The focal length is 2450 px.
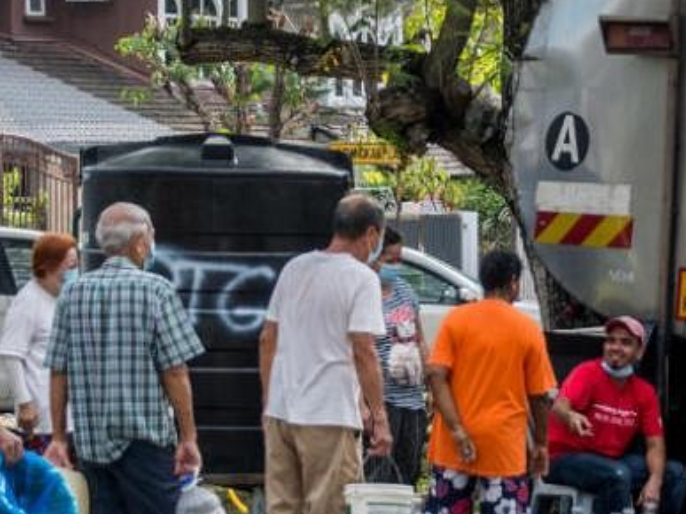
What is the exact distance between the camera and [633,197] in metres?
11.6

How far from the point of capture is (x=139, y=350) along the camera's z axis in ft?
28.8

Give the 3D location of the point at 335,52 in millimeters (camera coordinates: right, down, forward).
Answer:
(-45, -1289, 15453)

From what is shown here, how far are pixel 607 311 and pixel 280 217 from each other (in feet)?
5.35

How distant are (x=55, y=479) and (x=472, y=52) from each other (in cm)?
836

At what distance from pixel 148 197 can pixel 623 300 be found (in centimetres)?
233

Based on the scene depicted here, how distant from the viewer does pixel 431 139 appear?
15.1 m

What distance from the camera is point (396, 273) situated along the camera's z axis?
1303 cm

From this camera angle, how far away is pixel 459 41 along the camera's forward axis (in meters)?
14.7

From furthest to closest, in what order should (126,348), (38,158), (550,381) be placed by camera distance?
(38,158), (550,381), (126,348)

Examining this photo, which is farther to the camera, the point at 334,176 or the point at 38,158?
the point at 38,158

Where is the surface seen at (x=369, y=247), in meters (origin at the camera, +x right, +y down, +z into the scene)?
(0.11, -0.04, 9.86)

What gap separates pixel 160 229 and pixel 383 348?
156 cm

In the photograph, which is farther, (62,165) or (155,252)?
(62,165)

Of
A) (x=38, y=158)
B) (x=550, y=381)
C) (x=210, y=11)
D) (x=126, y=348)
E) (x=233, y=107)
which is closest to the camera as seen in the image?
(x=126, y=348)

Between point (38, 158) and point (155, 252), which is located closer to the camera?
point (155, 252)

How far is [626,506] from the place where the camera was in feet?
36.3

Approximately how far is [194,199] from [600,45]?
206cm

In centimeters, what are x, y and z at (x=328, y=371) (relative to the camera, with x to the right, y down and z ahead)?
(-6, 45, 972)

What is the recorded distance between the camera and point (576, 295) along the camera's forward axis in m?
11.9

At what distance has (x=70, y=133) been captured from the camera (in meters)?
40.0

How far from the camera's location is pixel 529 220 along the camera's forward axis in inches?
475

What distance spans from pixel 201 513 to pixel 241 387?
83.0 inches
